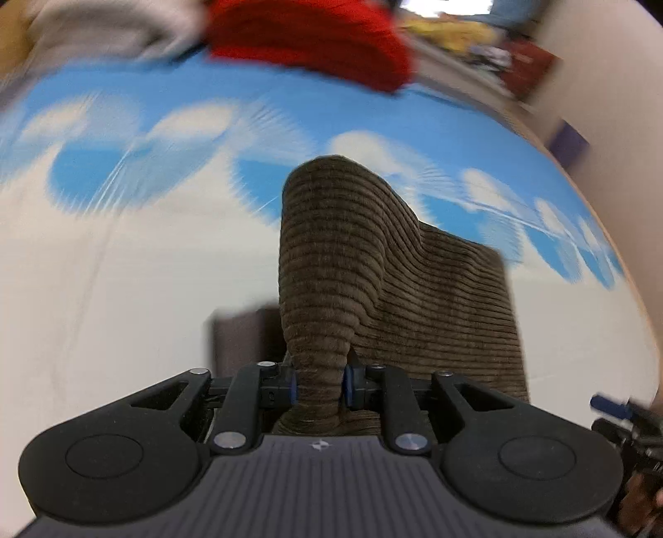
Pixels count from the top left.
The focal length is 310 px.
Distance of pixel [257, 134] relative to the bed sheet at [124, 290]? 30.5 cm
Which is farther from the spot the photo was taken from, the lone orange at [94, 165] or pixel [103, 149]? I don't see a lone orange.
